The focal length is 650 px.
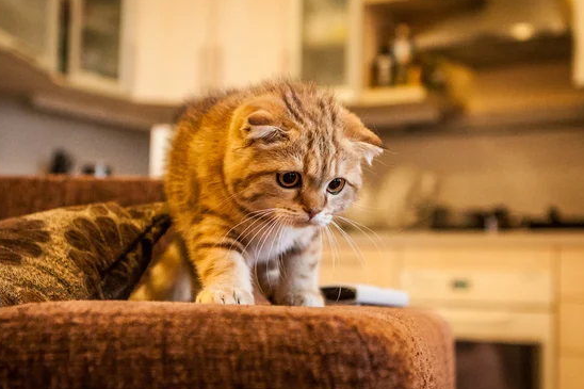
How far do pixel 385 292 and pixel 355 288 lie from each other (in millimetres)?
91

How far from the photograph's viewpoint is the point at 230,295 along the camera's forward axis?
2.80ft

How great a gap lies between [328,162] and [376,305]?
26 centimetres

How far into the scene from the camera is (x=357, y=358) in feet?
1.79

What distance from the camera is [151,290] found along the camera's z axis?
104cm

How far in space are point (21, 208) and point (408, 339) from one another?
871 millimetres

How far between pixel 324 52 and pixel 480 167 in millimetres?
942

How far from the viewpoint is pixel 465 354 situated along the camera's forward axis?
256 centimetres

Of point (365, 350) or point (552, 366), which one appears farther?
point (552, 366)

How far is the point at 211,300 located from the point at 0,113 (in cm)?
252

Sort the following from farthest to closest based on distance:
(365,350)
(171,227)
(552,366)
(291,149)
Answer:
(552,366) > (171,227) > (291,149) > (365,350)

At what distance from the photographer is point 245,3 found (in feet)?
11.2

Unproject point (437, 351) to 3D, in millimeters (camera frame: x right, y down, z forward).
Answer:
(193, 208, 871)

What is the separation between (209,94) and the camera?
1244mm

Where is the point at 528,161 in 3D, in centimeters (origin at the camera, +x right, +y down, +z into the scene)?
(110, -15, 306)

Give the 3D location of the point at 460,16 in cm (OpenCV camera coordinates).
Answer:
(75, -80, 294)

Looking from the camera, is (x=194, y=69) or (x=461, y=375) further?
(x=194, y=69)

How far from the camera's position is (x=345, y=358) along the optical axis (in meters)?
0.55

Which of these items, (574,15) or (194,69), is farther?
(194,69)

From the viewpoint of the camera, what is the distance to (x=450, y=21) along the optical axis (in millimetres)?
2932

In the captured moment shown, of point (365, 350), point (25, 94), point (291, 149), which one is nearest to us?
point (365, 350)

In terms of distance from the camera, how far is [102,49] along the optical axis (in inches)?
124

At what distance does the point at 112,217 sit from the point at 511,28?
2236mm
